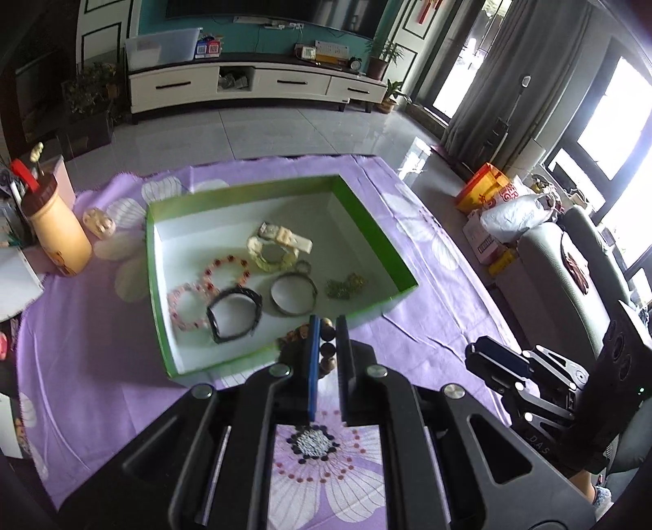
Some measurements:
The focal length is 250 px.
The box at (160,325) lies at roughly 0.18 m from the camera.
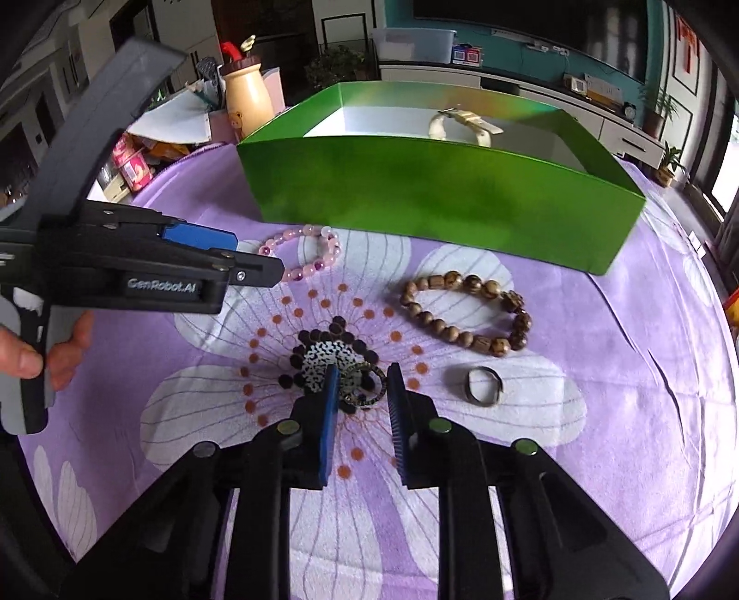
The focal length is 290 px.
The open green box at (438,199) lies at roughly 0.16 m from the camera.
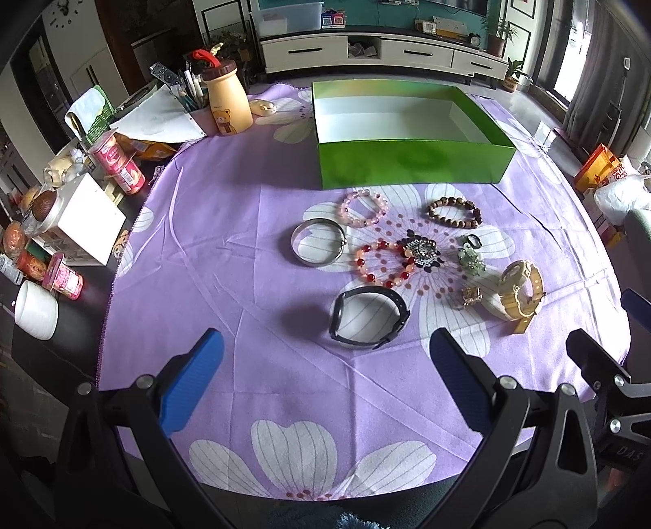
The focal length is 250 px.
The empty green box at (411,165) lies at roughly 0.28 m from the camera.
